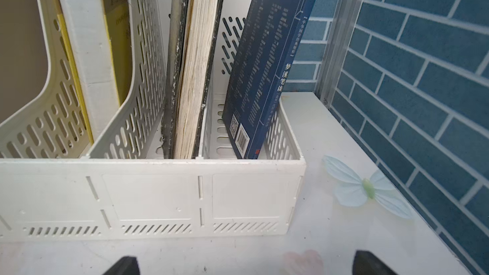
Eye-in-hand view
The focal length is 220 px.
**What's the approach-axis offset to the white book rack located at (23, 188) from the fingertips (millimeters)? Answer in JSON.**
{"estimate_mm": 66}

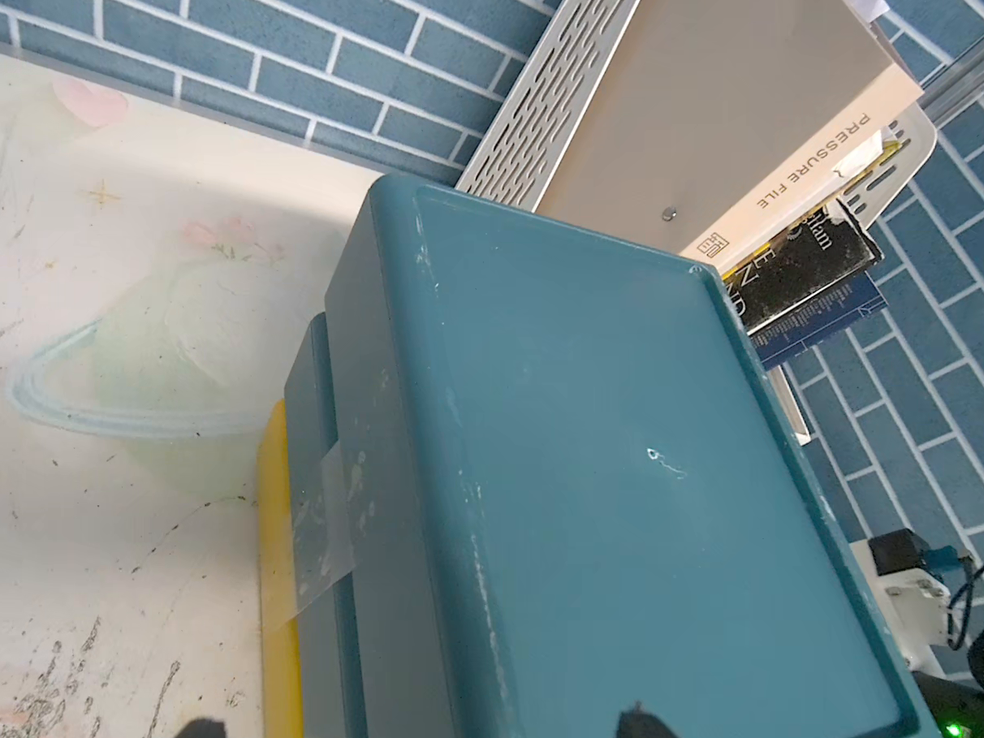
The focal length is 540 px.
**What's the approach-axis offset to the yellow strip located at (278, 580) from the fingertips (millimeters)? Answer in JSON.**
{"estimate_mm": 159}

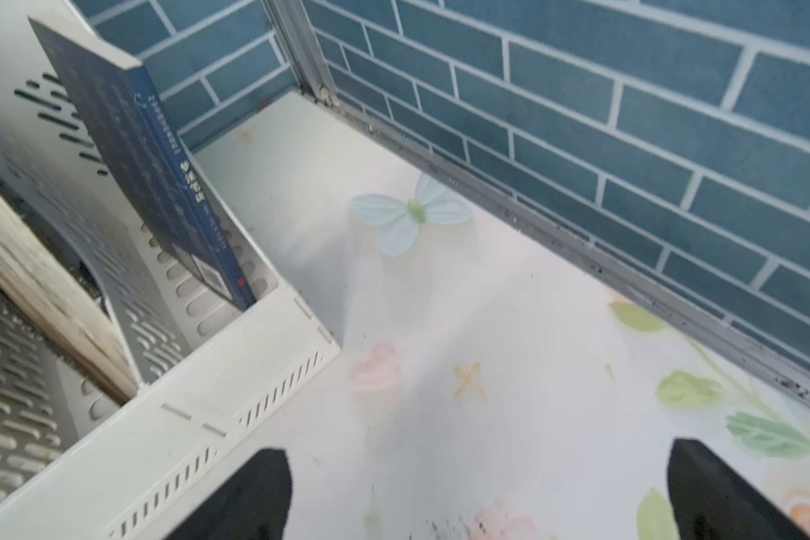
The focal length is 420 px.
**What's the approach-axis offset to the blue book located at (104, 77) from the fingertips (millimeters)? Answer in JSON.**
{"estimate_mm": 173}

